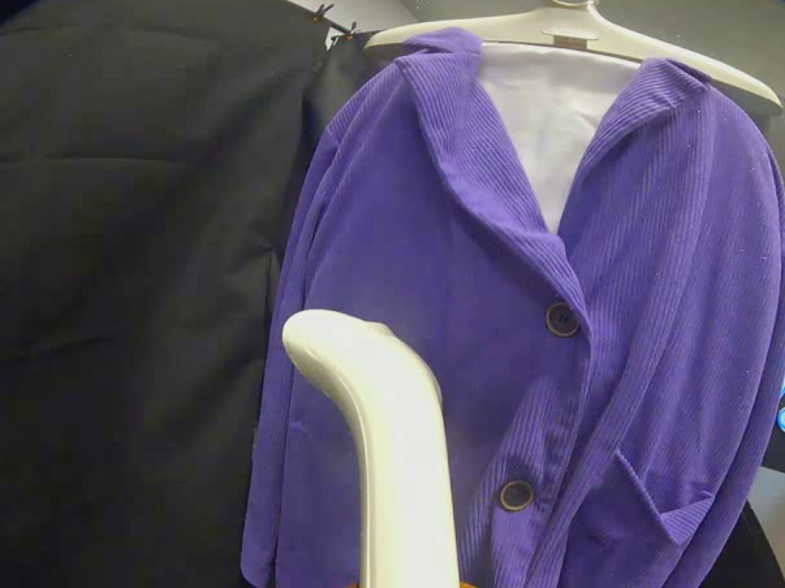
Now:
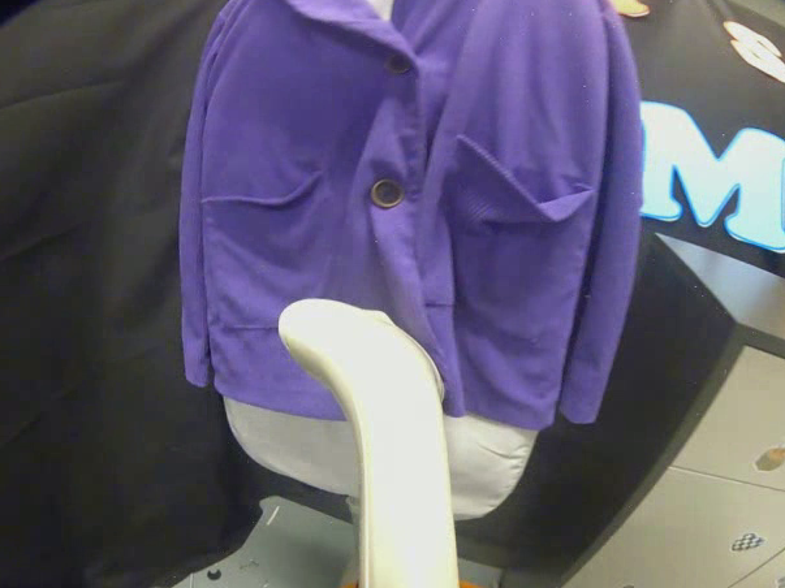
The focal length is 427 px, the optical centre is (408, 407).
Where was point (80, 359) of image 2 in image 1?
[106, 473]
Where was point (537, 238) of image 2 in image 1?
[650, 537]
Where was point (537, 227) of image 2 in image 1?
[654, 528]
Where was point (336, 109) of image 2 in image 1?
[481, 363]
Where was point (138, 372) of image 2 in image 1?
[165, 495]
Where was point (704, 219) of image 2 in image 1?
hidden
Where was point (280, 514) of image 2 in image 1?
out of view
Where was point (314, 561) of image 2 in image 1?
out of view
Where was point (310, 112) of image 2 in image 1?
[448, 356]
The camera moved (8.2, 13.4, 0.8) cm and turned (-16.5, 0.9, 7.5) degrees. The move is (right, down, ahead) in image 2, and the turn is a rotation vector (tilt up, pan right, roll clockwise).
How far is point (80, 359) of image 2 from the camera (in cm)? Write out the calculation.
Same point in image 1: (106, 473)
Lens distortion: too large to triangulate
Depth by eye: about 64.9 cm
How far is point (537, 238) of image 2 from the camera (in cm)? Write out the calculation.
Same point in image 1: (650, 537)
Lens distortion: too large to triangulate
Depth by eye: about 25.4 cm
